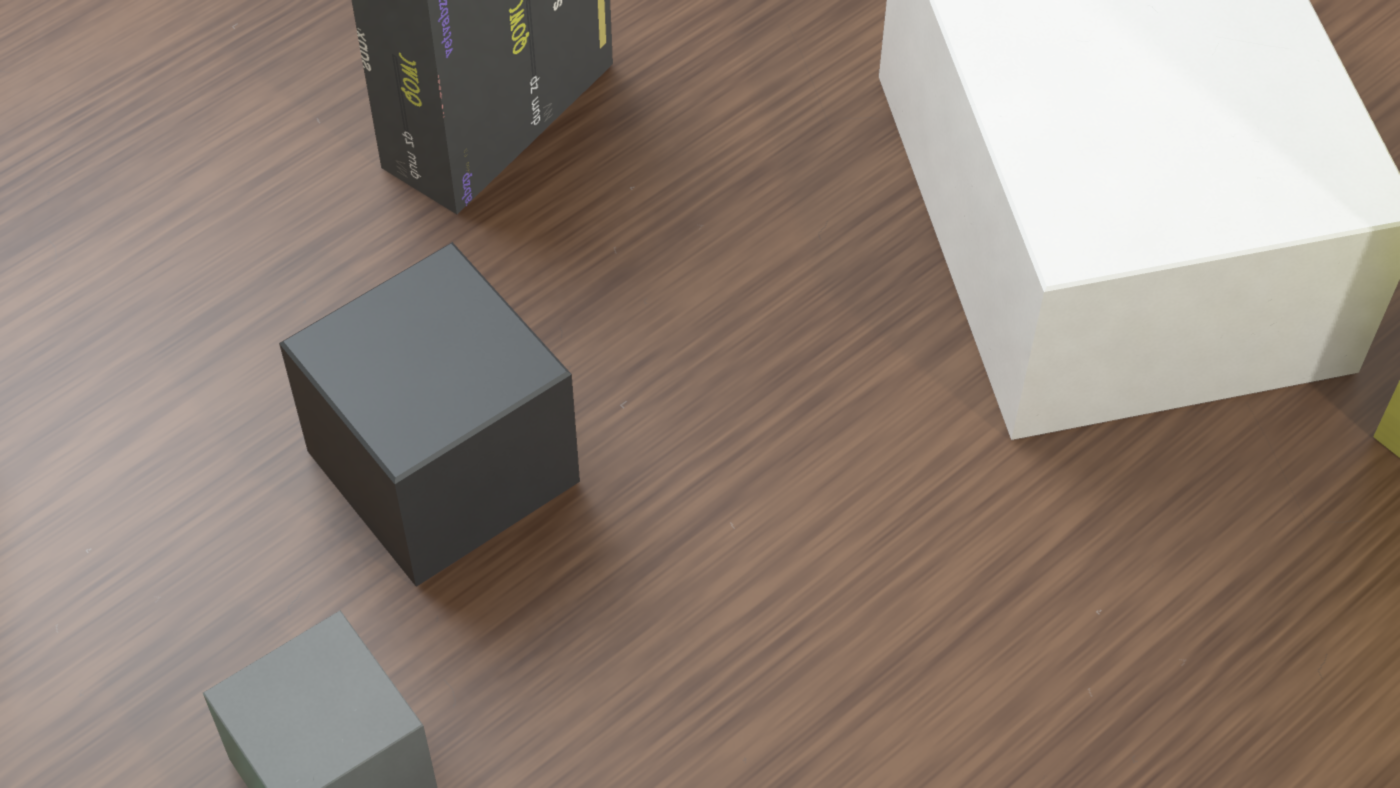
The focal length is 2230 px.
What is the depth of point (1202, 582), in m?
0.523
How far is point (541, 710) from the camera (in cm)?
50.4
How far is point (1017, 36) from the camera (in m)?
0.536
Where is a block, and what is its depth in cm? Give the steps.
Pixel: (434, 411)
Edge pixels: (363, 294), (511, 525)
Size in the image = sqrt((511 - 363)^2 + (525 - 294)^2) = 274 px
Real size ≈ 6.5 cm
Depth = focal length * real size / size in the image = 2230 * 6.5 / 274 = 52.9 cm
